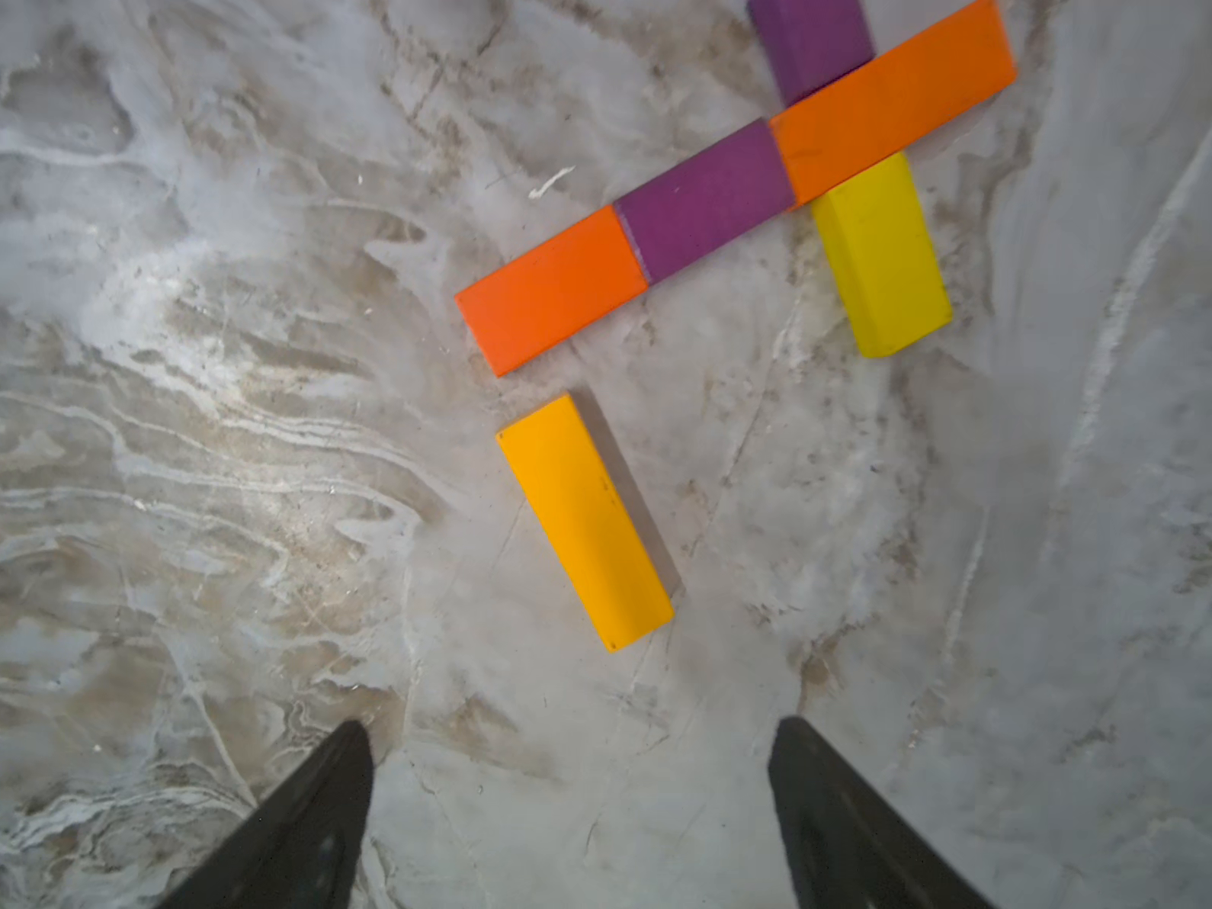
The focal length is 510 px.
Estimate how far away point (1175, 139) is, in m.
0.205
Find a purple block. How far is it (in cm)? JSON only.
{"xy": [724, 192], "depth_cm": 17.5}
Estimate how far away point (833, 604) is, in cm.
22.1
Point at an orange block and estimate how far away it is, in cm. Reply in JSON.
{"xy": [922, 84], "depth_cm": 17.7}
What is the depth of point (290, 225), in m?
0.173
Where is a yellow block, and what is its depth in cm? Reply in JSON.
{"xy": [546, 443], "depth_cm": 18.1}
